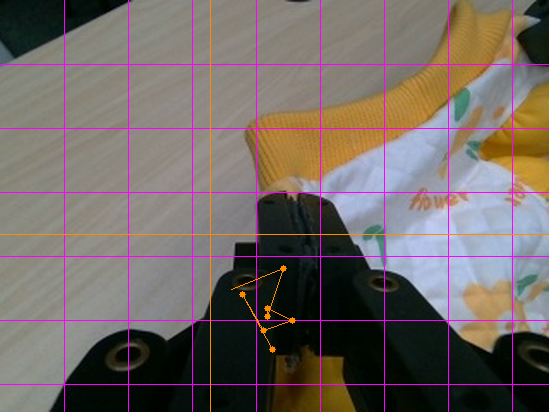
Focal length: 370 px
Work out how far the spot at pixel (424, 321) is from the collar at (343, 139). 6.4 cm
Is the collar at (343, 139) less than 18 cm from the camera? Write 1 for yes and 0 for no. 1
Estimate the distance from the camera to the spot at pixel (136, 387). 5.2 cm
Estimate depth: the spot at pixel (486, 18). 13.2 cm
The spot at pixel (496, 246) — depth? 11.9 cm
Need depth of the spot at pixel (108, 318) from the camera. 19.2 cm
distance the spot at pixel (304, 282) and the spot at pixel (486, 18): 11.8 cm
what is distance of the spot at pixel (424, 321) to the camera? 6.2 cm
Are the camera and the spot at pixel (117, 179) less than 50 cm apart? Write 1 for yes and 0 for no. 1
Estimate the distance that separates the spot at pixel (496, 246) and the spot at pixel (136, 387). 11.2 cm
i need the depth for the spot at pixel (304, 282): 8.1 cm
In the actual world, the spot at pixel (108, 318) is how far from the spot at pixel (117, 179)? 8.7 cm
